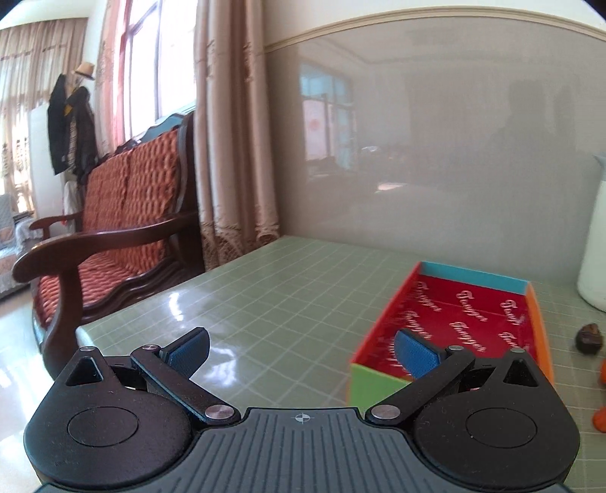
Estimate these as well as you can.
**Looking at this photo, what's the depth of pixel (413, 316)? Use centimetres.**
33.7 cm or so.

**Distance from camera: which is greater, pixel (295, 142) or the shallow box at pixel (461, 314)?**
Pixel (295, 142), I'd say.

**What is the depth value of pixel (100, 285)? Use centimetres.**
I'd say 78.1 cm.

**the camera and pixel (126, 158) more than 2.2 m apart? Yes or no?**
No.

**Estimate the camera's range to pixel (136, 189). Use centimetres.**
Estimated at 92.8 cm.

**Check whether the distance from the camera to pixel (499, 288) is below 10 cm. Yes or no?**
No.

